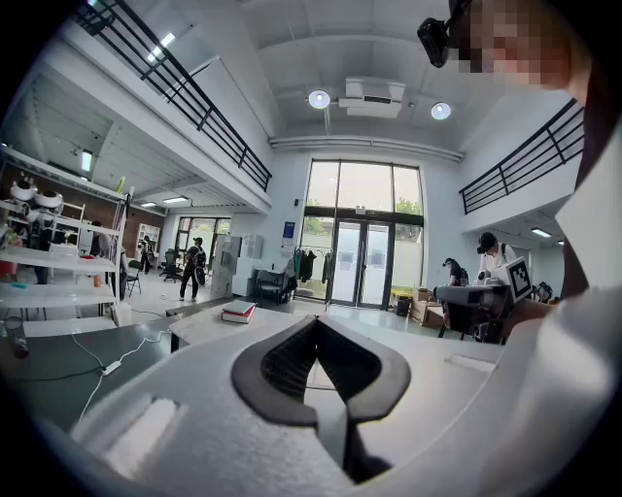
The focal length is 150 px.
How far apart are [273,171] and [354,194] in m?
2.657

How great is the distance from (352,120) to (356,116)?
0.665 ft

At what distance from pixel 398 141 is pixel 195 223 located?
7.763 metres

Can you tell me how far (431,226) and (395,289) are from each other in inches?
77.49

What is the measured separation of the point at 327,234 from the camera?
161.20 inches

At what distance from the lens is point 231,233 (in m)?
4.393

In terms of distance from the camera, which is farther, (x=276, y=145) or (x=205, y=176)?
(x=276, y=145)

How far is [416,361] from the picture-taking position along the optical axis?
16.25 inches

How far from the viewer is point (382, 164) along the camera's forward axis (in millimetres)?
4071

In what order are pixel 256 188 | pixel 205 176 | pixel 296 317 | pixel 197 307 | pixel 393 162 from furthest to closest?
pixel 393 162 → pixel 256 188 → pixel 197 307 → pixel 205 176 → pixel 296 317

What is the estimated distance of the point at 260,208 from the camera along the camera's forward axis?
378.8 centimetres

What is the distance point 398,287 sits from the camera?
11.476 ft

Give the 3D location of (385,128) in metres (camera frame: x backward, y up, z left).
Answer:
(-3.590, 3.574, -2.284)

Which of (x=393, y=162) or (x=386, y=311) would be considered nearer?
(x=386, y=311)

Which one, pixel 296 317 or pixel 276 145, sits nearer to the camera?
pixel 296 317

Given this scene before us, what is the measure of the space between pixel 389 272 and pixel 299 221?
2773 mm

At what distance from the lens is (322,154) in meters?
4.251

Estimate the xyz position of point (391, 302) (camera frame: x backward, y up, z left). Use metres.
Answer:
(-3.476, -1.580, -2.110)

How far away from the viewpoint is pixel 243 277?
351.8 centimetres

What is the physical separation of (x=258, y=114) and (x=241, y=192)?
2406mm

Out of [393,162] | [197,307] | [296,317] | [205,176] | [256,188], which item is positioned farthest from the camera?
[393,162]

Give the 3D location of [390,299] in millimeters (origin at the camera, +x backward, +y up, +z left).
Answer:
(-3495, -1501, -2084)

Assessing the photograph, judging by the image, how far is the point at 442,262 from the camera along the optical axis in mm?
3077
